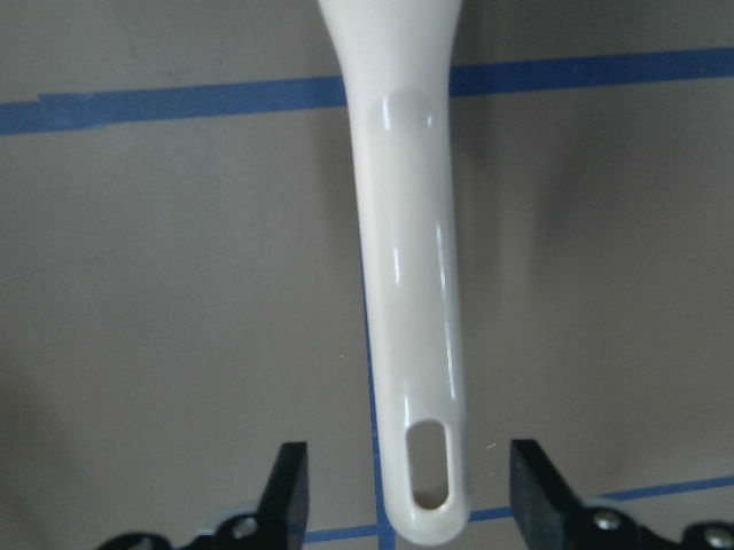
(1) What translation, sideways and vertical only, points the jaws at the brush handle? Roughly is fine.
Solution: left by 1 centimetre, then up by 11 centimetres
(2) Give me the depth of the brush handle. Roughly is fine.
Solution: 12 centimetres
